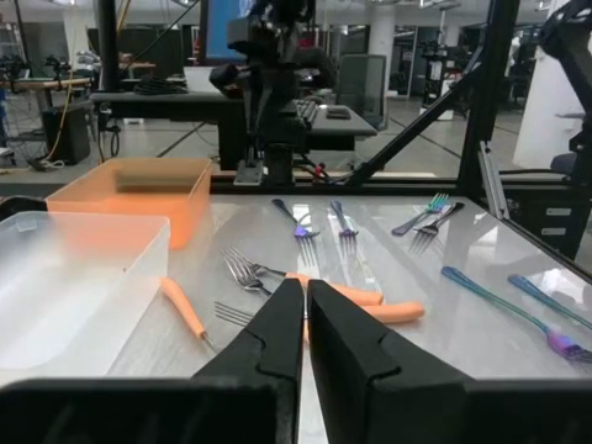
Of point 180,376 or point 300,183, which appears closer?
point 180,376

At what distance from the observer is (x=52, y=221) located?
469 millimetres

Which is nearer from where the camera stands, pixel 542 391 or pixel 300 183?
pixel 542 391

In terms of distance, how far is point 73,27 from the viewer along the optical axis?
3.880 metres

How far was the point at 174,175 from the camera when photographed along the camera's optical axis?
751 millimetres

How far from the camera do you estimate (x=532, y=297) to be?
466mm

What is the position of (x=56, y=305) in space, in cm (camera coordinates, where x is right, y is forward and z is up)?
(-25.1, 39.9, -8.7)

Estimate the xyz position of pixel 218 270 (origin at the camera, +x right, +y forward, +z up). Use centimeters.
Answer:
(-9.6, 49.1, -6.0)

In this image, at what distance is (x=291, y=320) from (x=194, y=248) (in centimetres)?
48.9

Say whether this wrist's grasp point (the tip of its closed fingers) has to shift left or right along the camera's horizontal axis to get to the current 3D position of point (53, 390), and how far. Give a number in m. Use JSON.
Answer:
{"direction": "left", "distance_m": 0.023}

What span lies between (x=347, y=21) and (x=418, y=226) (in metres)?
3.840

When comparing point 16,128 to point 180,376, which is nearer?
point 180,376

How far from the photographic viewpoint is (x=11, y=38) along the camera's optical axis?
3768 millimetres

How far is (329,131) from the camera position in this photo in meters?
1.308

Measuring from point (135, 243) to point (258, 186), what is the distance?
13.28 inches

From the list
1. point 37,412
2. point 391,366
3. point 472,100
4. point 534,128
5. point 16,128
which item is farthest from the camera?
point 16,128

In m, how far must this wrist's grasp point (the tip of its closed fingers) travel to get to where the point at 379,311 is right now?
0.316

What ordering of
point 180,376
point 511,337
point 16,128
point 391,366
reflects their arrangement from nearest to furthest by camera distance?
point 391,366, point 180,376, point 511,337, point 16,128

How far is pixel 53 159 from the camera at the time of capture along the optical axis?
12.191 feet

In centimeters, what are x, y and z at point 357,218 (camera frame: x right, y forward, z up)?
(10.0, 67.0, 0.5)

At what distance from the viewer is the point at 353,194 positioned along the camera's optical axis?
787 millimetres

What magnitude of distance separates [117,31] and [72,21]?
3.627 m

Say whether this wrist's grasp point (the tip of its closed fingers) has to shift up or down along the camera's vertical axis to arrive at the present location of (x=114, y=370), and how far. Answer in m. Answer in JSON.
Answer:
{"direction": "down", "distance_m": 0.103}

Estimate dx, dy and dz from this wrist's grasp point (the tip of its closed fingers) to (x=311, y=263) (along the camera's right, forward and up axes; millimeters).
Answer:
(17, 411, -33)

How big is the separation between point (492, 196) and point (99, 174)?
2.231 feet

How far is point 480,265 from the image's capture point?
534 mm

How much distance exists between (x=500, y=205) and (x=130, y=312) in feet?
1.998
